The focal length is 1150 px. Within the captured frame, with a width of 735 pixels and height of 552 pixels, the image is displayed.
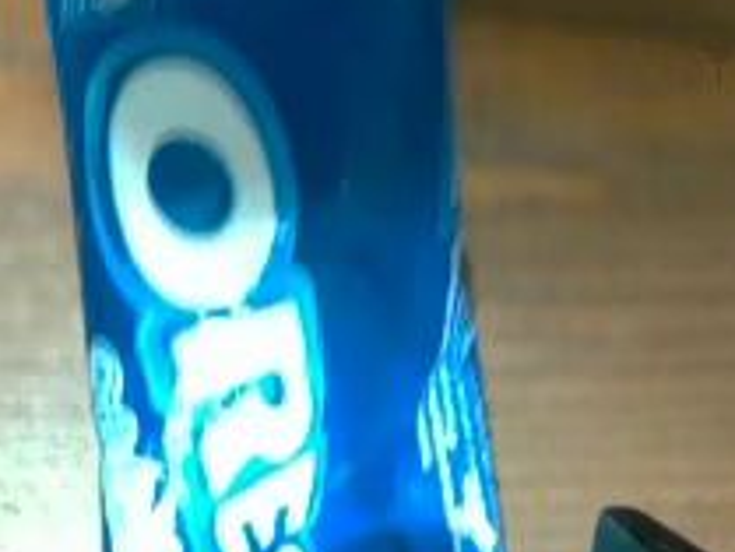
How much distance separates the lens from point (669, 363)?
0.579ft

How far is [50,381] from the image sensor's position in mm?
168

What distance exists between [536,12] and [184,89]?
0.06 metres

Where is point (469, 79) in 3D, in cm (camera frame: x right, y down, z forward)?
(1.4, -2.8, 16.8)

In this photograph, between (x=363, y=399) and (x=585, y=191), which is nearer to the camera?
(x=363, y=399)

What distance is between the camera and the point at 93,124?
13.4 cm

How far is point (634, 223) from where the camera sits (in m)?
0.17

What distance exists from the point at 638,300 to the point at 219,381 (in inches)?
2.61

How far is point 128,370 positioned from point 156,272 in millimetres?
13

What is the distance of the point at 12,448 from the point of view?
0.553ft

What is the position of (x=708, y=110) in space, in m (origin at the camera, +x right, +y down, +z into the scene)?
(0.047, -0.024, 0.172)

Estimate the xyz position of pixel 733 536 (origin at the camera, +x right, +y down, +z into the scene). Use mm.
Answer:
(52, 38, 181)

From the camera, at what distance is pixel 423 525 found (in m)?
0.15

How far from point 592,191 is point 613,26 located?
0.93 inches

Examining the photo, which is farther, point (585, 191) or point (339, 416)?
point (585, 191)

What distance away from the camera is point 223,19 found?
0.440ft

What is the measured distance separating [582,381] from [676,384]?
1.3 centimetres

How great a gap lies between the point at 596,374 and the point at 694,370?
1.4cm

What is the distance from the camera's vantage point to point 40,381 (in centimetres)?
16.8

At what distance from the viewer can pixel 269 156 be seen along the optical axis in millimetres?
136

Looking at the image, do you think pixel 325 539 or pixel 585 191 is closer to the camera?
pixel 325 539
